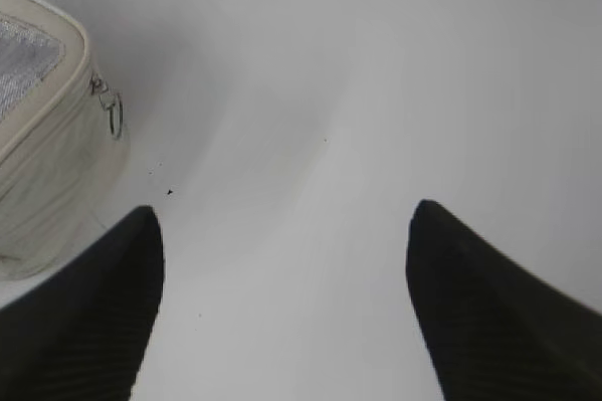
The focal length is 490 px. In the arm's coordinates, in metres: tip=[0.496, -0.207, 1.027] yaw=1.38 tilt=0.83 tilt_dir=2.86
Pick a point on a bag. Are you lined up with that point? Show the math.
Bag: at (30, 150)
Spot straight below the gripper: (250, 311)
Offset right in the picture ≈ -0.107 m
Offset up in the picture ≈ 0.064 m
Picture right, in the arm's axes = (cos(yaw), sin(yaw)) = (cos(1.38), sin(1.38)) = (0.190, 0.982)
Picture up, in the arm's axes = (-sin(yaw), cos(yaw)) = (-0.982, 0.190)
Move = offset right × picture right + offset up × picture up = -0.107 × (0.190, 0.982) + 0.064 × (-0.982, 0.190) = (-0.083, -0.093) m
New position = tip + move = (0.496, -0.207) + (-0.083, -0.093) = (0.413, -0.300) m
Distance to move = √((-0.083)² + (-0.093)²) = 0.125 m
Lined up (within 0.02 m)? 0.125 ≥ 0.02, so no
